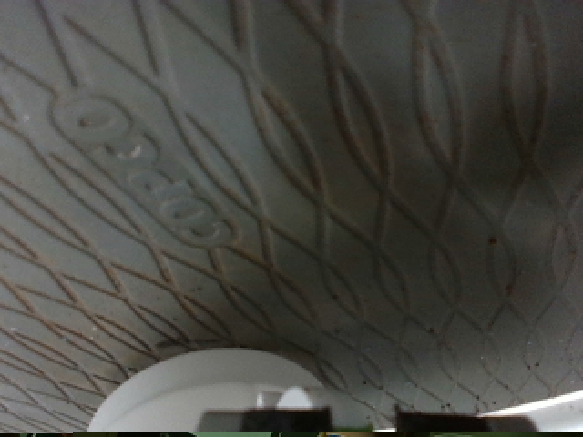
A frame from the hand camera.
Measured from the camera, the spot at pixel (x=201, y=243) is 9.1 centimetres away.
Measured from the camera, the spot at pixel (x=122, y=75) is 6.2 centimetres away.
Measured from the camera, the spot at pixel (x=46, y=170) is 7.4 centimetres away.
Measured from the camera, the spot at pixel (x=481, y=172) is 7.9 centimetres away.
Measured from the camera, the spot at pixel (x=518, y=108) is 7.0 centimetres away.
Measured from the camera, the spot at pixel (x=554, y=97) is 6.8 centimetres away.
